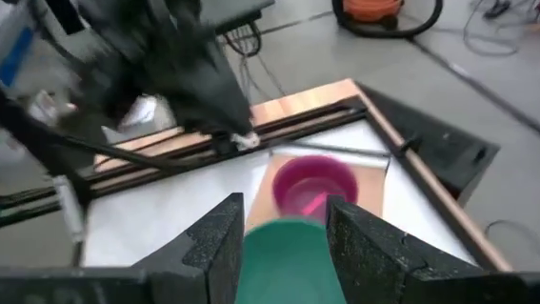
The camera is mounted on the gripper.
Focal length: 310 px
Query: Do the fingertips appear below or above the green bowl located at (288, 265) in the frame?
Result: above
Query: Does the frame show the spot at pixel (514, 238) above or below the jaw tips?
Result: below
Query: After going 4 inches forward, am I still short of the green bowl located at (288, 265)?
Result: yes
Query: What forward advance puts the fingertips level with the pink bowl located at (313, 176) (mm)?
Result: 347 millimeters
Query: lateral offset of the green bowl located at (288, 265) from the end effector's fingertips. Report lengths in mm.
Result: 26 millimeters to the right
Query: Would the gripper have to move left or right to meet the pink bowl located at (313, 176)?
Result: right
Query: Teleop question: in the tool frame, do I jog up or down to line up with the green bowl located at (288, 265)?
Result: down
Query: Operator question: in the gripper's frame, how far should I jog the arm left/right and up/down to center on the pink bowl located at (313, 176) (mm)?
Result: 79 millimeters to the right and 149 millimeters down
